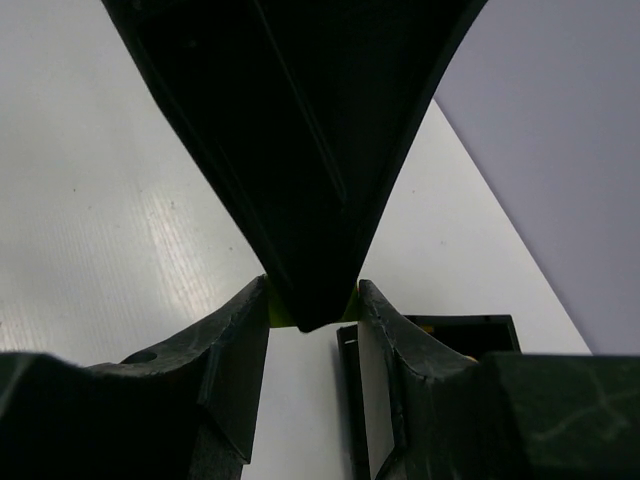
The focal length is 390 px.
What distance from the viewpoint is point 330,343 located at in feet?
1.347

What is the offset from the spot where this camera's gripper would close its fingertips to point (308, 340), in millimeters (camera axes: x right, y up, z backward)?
(-15, -87, -255)

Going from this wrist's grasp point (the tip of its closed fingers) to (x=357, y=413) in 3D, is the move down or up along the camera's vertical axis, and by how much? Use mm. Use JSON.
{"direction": "down", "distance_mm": 143}

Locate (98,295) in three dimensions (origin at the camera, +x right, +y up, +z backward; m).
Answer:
(-0.207, -0.052, -0.352)

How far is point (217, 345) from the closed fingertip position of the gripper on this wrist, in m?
0.069

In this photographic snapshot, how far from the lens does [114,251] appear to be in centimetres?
37.3

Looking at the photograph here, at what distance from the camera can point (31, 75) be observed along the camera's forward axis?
0.418 metres

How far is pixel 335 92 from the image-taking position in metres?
0.080

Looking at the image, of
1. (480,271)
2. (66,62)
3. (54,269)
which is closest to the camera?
(54,269)

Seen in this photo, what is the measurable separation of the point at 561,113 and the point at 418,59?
52.5 cm

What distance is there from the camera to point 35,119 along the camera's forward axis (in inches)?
15.74

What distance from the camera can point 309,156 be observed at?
8.4 cm

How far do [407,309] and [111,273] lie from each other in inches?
12.40

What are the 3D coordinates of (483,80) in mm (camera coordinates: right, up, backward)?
(233, 236, -584)

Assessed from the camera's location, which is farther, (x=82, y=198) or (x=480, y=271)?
(x=480, y=271)

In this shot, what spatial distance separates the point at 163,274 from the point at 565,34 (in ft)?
1.771

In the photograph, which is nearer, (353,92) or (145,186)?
(353,92)

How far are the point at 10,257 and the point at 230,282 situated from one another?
191 mm

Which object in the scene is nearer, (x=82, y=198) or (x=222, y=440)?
(x=222, y=440)

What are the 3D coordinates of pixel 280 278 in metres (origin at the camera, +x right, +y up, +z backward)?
(-0.012, -0.010, -0.096)

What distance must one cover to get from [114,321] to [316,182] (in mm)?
334

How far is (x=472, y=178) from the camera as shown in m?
0.604

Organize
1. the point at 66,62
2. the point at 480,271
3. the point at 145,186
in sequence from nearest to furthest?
1. the point at 145,186
2. the point at 66,62
3. the point at 480,271

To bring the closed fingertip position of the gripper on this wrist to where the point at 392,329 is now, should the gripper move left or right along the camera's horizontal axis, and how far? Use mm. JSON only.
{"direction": "right", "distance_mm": 21}

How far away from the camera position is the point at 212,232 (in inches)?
16.38

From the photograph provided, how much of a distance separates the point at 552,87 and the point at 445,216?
0.698ft

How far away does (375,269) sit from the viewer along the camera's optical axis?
18.49 inches
